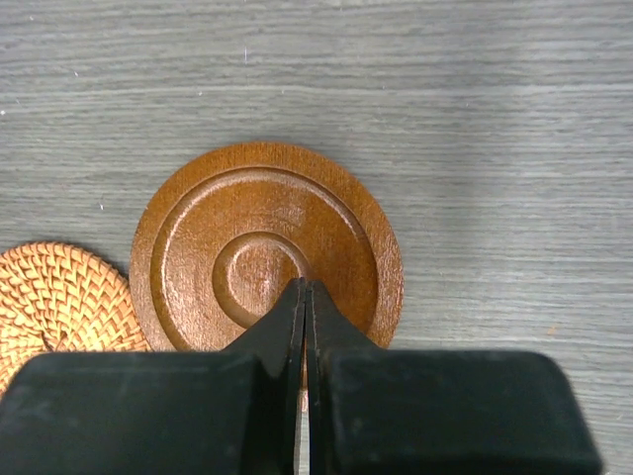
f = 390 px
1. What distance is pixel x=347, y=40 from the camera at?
That's 14.6 cm.
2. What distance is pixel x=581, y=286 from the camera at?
That's 14.7 cm.
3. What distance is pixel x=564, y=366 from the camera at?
That's 15.2 cm.
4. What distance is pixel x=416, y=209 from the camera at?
That's 15.1 cm.
